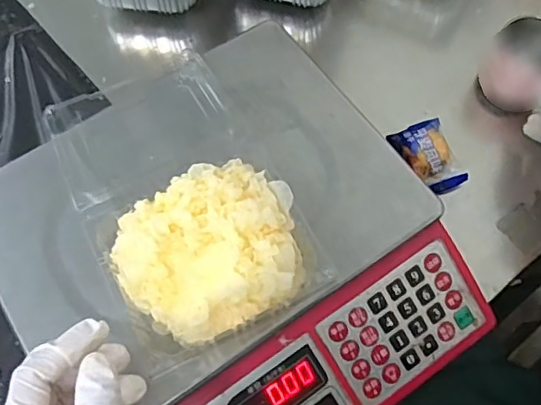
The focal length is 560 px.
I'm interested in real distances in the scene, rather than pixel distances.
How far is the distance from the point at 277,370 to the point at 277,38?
268 millimetres

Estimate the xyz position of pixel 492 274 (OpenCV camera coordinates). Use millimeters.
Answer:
(197, 64, 498)

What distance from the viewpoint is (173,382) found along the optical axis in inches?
14.12

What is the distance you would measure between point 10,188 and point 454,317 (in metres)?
0.346

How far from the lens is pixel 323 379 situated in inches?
15.78

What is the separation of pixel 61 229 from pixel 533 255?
399mm

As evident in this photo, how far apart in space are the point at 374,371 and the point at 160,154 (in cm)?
22.5

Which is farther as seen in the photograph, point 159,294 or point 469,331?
point 469,331

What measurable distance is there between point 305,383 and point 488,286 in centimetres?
19.9

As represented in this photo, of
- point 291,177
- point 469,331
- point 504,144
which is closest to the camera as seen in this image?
point 291,177

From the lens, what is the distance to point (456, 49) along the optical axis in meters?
0.630

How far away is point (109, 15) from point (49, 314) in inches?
15.32

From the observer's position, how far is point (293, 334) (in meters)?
0.392

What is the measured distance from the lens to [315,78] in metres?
0.451

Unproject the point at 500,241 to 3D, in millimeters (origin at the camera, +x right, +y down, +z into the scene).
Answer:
(208, 35, 506)

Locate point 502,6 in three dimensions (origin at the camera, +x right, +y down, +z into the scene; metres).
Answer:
(0.256, -0.216, 0.617)

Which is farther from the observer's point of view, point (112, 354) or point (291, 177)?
point (291, 177)

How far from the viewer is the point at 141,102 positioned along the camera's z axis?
0.436 meters

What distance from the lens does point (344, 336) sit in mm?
404

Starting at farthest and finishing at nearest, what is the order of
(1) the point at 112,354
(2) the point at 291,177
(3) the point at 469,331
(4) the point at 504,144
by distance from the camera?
1. (4) the point at 504,144
2. (3) the point at 469,331
3. (2) the point at 291,177
4. (1) the point at 112,354

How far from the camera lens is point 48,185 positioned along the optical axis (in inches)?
16.12

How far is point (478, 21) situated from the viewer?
61.3cm

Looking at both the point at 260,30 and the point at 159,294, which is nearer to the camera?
the point at 159,294
